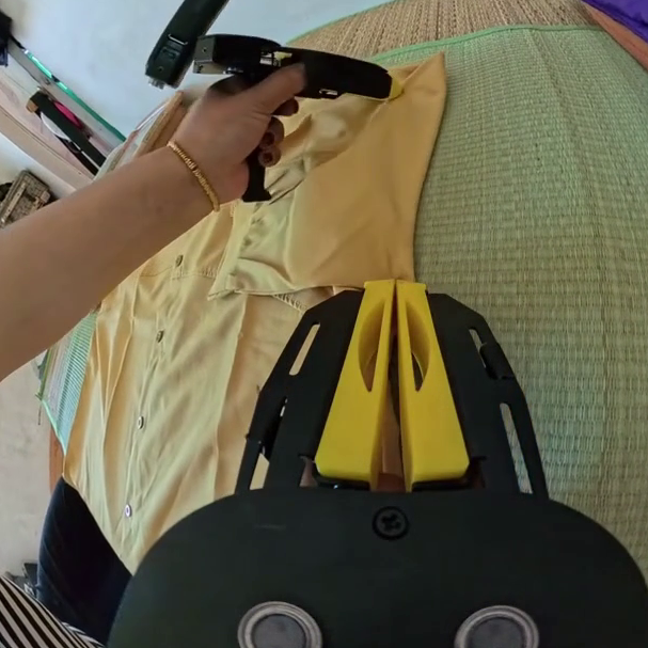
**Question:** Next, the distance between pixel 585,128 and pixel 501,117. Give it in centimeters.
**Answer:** The distance is about 7.2 centimeters.

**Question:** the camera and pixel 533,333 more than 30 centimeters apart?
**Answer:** no

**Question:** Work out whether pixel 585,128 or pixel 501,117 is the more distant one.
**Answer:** pixel 501,117

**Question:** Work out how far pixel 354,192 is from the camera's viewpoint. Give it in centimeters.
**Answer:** The depth is 22.3 centimeters.

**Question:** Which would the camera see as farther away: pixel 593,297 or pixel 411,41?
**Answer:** Pixel 411,41.

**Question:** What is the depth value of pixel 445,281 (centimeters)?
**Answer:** Roughly 17.7 centimeters from the viewpoint.

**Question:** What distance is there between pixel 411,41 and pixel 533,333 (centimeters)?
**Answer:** I get 42.5 centimeters.

